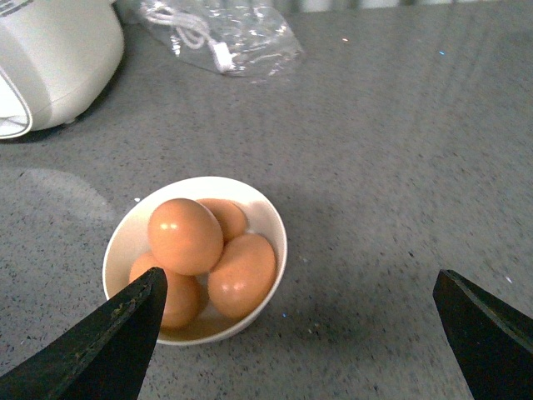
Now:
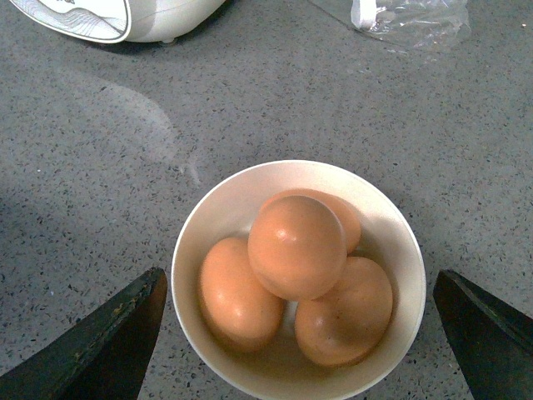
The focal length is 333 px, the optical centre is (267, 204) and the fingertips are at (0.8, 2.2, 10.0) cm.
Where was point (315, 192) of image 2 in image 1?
[204, 199]
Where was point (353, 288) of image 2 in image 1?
[238, 253]
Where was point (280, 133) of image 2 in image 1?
[178, 168]
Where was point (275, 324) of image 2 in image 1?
[192, 297]
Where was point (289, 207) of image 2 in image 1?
[168, 207]
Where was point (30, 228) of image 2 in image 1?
out of view
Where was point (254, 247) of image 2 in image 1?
[151, 243]
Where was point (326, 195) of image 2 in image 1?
[214, 199]
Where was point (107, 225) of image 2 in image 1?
[51, 279]
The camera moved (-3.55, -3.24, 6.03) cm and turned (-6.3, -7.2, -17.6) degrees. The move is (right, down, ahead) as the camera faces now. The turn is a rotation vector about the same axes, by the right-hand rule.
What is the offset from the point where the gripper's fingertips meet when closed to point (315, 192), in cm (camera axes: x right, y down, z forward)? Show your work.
Same point in image 1: (204, 199)
Lens distortion: small
Without the rotation = (204, 199) rotated by (6.3, 7.2, 17.6) degrees = (256, 151)
Disparity in x = 256 - 315 = -59 px
Pixels from centre = 256 - 267 = -11 px
Depth = (focal length * move right - pixels from centre * move ahead) / disparity = (333 * (-3.55) - (-11) * 6.03) / (-59) = (-1182.15 - (-66.33)) / (-59) = -1115.82 / (-59) = 18.9 cm
Right of the camera = (x - centre x) * depth / focal length = (315 - 267) * 18.9 / 333 = 2.7 cm
Down from the camera = (y - centre y) * depth / focal length = (192 - 204) * 18.9 / 333 = -0.7 cm
Offset = (right, down, depth) - fingertips = (2.7, -0.7, 18.9) - (0.8, 2.2, 10.0) = (1.9, -2.9, 8.9) cm
Would closing now pinch that exact spot? no
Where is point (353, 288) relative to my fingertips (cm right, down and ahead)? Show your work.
Same point in image 1: (238, 253)
Lens distortion: small
Without the rotation = (238, 253) rotated by (6.3, 7.2, 17.6) degrees = (272, 212)
Disparity in x = 272 - 353 = -81 px
Pixels from centre = 272 - 267 = 5 px
Depth = (focal length * move right - pixels from centre * move ahead) / disparity = (333 * (-3.55) - 5 * 6.03) / (-81) = (-1182.15 - 30.15) / (-81) = -1212.3 / (-81) = 15.0 cm
Right of the camera = (x - centre x) * depth / focal length = (353 - 267) * 15.0 / 333 = 3.9 cm
Down from the camera = (y - centre y) * depth / focal length = (288 - 204) * 15.0 / 333 = 3.8 cm
Offset = (right, down, depth) - fingertips = (3.9, 3.8, 15.0) - (0.8, 2.2, 10.0) = (3.1, 1.6, 5.0) cm
Would closing now pinch that exact spot? no
